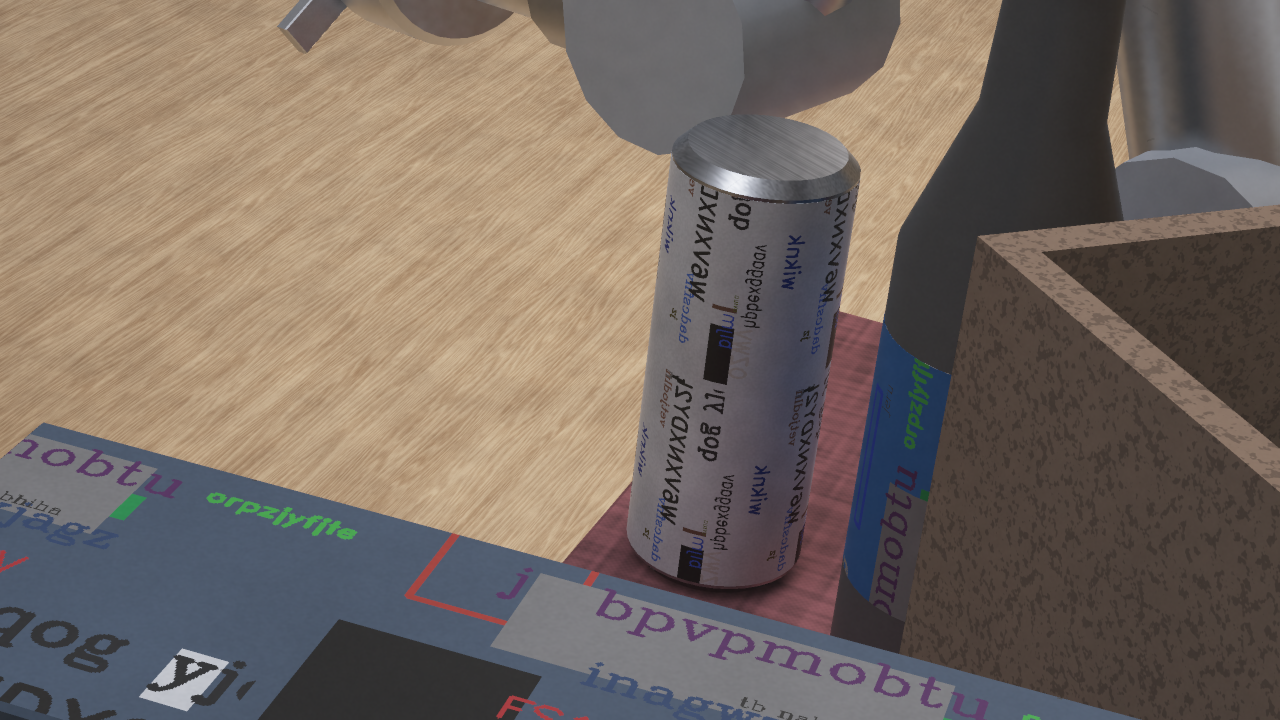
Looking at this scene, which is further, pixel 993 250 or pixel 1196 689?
pixel 993 250

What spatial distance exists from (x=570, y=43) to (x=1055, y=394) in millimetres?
358

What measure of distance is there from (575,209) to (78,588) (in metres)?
2.08

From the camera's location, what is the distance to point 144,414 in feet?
6.40

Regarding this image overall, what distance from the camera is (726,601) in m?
0.71

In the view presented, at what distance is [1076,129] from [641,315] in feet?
5.28

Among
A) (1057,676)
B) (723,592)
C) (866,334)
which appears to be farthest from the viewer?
(866,334)

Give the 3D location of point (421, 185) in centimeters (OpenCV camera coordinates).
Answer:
(-21.5, -17.2, 238.9)

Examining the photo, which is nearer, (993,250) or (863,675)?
(863,675)

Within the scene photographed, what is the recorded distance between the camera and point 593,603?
0.31 meters

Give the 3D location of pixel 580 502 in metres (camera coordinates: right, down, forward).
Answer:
(-0.047, 0.112, 1.902)

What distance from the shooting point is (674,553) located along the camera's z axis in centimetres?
71.0

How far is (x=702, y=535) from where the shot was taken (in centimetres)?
70.3

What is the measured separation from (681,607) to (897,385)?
31.3 cm

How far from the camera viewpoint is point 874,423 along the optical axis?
635 mm

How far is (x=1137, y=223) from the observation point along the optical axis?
0.44 meters

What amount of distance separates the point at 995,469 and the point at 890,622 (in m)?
0.22

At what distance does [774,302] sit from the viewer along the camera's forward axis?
0.67m

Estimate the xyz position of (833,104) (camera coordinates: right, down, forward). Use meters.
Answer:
(0.214, -0.283, 2.687)

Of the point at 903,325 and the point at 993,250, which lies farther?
the point at 903,325

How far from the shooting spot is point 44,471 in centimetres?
32.8

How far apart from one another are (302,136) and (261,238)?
0.24 m

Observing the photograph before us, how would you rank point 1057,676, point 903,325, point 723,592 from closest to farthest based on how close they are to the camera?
point 1057,676 < point 903,325 < point 723,592
